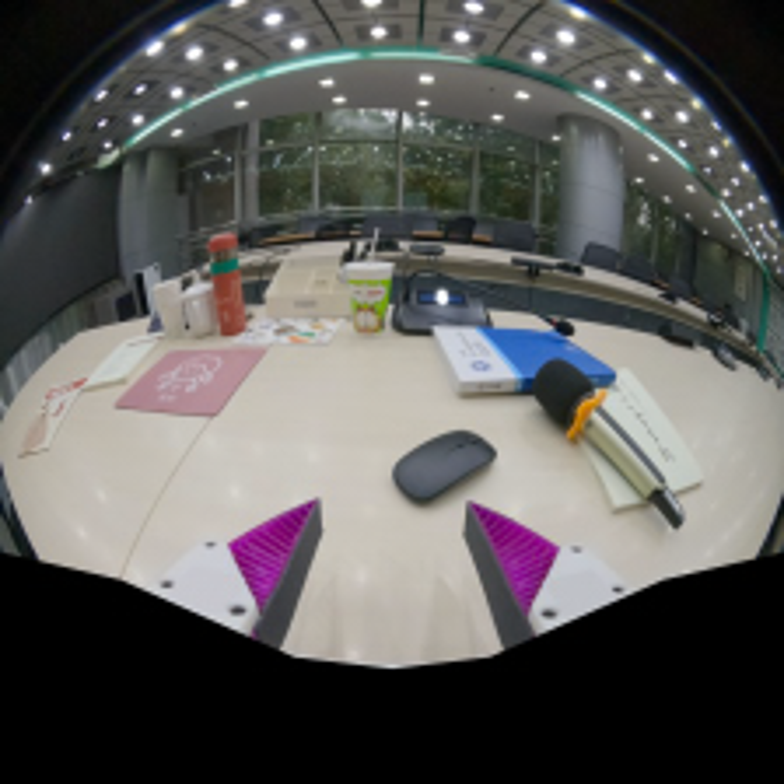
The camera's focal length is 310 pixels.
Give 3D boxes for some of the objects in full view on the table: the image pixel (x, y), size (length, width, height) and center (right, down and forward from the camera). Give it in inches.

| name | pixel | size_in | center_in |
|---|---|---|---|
| black computer mouse | [428, 470] | [4.1, 2.0, 0.7] | [2.0, 2.9, 11.6] |

